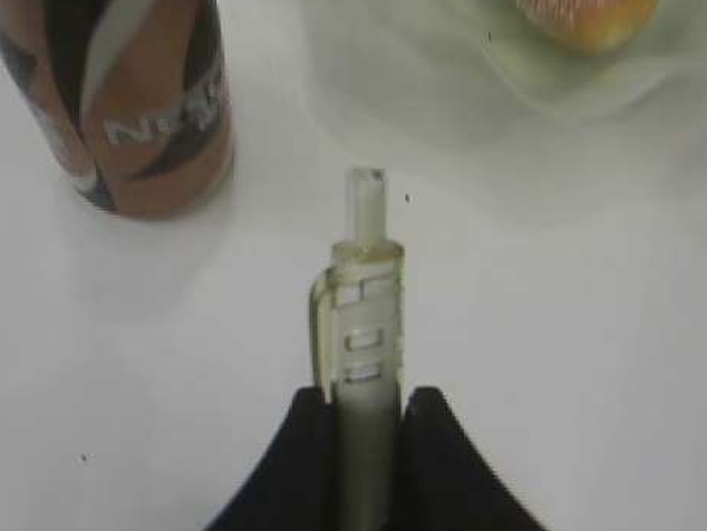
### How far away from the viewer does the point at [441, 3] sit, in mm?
304 mm

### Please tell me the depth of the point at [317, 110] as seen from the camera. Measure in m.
0.289 m

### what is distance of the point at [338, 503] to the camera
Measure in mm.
108 mm

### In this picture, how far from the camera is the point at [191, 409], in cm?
24.7 cm

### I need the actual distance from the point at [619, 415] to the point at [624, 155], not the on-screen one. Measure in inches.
4.0 in

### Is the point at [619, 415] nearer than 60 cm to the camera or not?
yes

